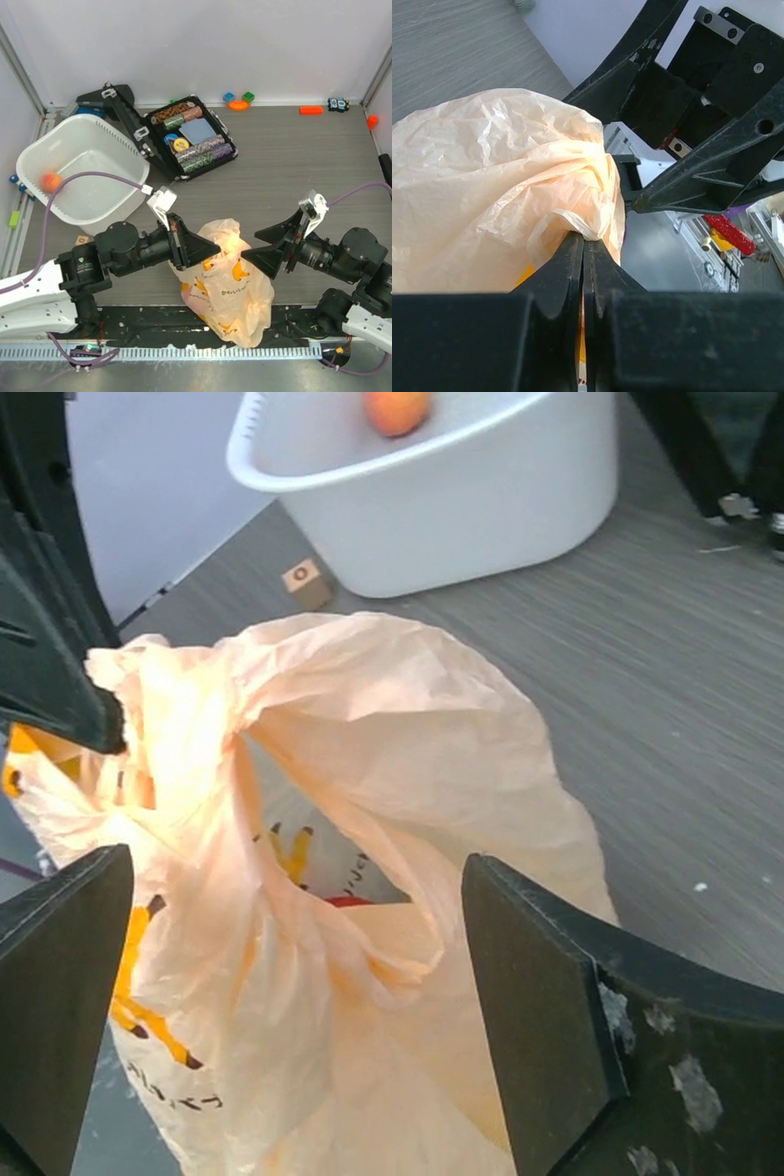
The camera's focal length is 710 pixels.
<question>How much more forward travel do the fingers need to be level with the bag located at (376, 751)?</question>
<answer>Projected onto the approach axis, the distance from the fingertips to the bag located at (376, 751) comes to 1.7 inches.</answer>
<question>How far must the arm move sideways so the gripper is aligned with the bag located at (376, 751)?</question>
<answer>The left/right gap between the gripper fingers and the bag located at (376, 751) measures 0.9 inches to the right.</answer>
